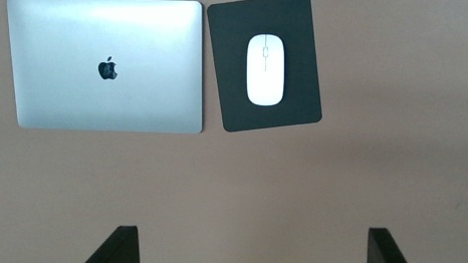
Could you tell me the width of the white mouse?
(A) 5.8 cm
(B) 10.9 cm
(A) 5.8 cm

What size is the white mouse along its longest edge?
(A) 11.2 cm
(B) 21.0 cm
(A) 11.2 cm

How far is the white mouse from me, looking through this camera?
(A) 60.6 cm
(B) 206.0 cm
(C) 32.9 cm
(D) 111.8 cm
(A) 60.6 cm

